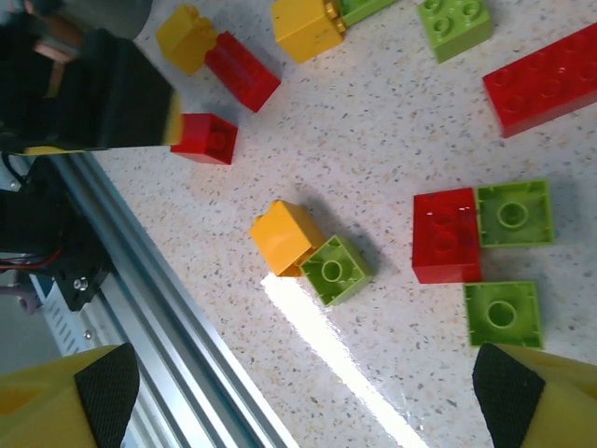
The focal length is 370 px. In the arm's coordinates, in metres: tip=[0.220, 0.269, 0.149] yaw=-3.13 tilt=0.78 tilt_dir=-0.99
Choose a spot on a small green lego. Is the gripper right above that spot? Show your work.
Small green lego: pixel (337, 270)
Going straight down, the gripper lands at: (415, 321)
Offset right in the picture ~ -0.041 m
Offset up in the picture ~ 0.030 m
Picture right, in the arm's axes = (cos(yaw), sin(yaw)) = (cos(-3.13), sin(-3.13)) = (-1.000, -0.012)
Picture up, in the arm's axes = (-sin(yaw), cos(yaw)) = (0.012, -1.000)
Move = offset right * picture right + offset up * picture up = -0.041 * (-1.000, -0.012) + 0.030 * (0.012, -1.000) = (0.041, -0.030) m
New position = tip + move = (0.220, 0.269) + (0.041, -0.030) = (0.261, 0.239) m
Length of the move = sqrt(0.041**2 + (-0.030)**2) = 0.051 m
Lined up (within 0.02 m)? 0.051 >= 0.02, so no
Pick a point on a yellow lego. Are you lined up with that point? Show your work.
Yellow lego: pixel (286, 235)
Going straight down, the gripper lands at: (415, 321)
Offset right in the picture ~ -0.067 m
Offset up in the picture ~ 0.053 m
Picture right, in the arm's axes = (cos(yaw), sin(yaw)) = (cos(-3.13), sin(-3.13)) = (-1.000, -0.012)
Picture up, in the arm's axes = (-sin(yaw), cos(yaw)) = (0.012, -1.000)
Move = offset right * picture right + offset up * picture up = -0.067 * (-1.000, -0.012) + 0.053 * (0.012, -1.000) = (0.068, -0.052) m
New position = tip + move = (0.220, 0.269) + (0.068, -0.052) = (0.288, 0.217) m
Length of the move = sqrt(0.068**2 + (-0.052)**2) = 0.086 m
Lined up (within 0.02 m)? 0.086 >= 0.02, so no
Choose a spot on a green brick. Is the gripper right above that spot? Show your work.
Green brick: pixel (502, 310)
Going straight down, the gripper lands at: (415, 321)
Offset right in the picture ~ 0.046 m
Offset up in the picture ~ 0.007 m
Picture right, in the arm's axes = (cos(yaw), sin(yaw)) = (cos(-3.13), sin(-3.13)) = (-1.000, -0.012)
Picture up, in the arm's axes = (-sin(yaw), cos(yaw)) = (0.012, -1.000)
Move = offset right * picture right + offset up * picture up = 0.046 * (-1.000, -0.012) + 0.007 * (0.012, -1.000) = (-0.046, -0.008) m
New position = tip + move = (0.220, 0.269) + (-0.046, -0.008) = (0.174, 0.261) m
Length of the move = sqrt((-0.046)**2 + (-0.008)**2) = 0.047 m
Lined up (within 0.02 m)? 0.047 >= 0.02, so no
